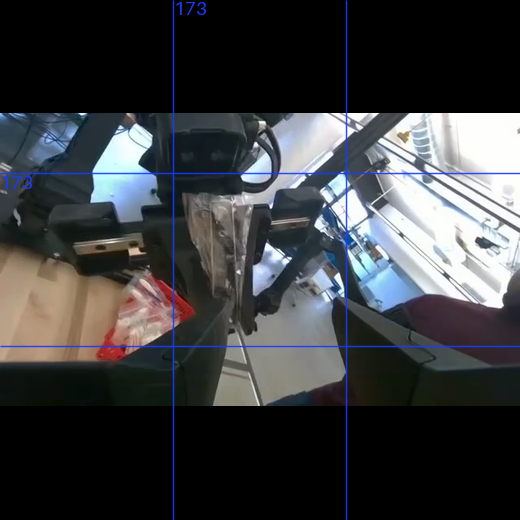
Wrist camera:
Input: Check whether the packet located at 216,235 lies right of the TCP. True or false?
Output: False.
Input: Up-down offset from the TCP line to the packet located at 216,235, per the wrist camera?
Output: 0.021 meters up relative to the gripper axis.
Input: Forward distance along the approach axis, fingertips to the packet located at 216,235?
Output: Around 0.040 meters forward.
